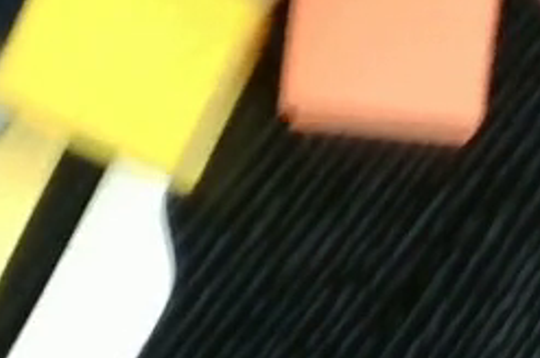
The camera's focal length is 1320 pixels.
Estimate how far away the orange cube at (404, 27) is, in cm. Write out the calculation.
Real size ~ 3.9 cm
Edge pixels: (288, 14), (494, 37)
Size in the image = sqrt((494 - 288)**2 + (37 - 14)**2) = 207 px
Depth = focal length * real size / size in the image = 1320 * 3.9 / 207 = 24.9 cm
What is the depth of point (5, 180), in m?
0.280
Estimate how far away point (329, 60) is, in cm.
24.8
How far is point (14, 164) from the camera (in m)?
0.281
